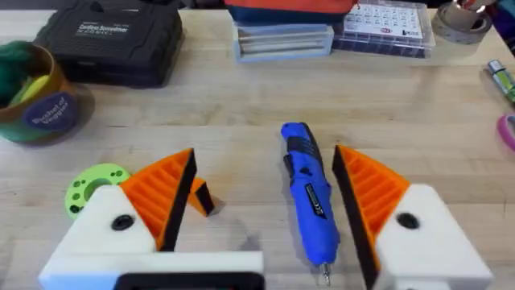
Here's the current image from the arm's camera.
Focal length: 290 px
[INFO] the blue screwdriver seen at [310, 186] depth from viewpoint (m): 0.385
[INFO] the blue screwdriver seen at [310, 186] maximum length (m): 0.212
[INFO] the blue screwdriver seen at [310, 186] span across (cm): 4.5
